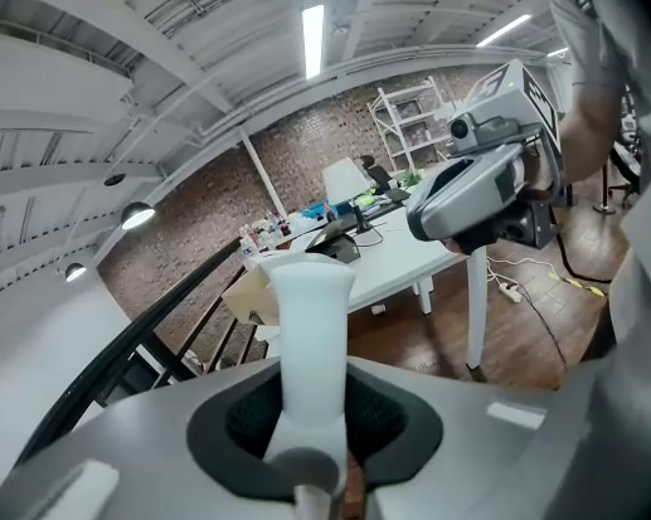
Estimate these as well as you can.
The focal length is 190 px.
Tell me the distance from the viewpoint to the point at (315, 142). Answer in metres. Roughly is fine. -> About 2.94 metres
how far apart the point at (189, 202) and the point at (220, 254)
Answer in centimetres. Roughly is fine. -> About 282 centimetres
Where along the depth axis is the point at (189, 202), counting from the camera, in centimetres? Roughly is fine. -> About 305 centimetres
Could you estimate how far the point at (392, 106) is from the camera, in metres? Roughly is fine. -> About 2.39 metres
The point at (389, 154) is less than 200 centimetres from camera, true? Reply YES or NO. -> NO
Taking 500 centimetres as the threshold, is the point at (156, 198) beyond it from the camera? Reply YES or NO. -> NO
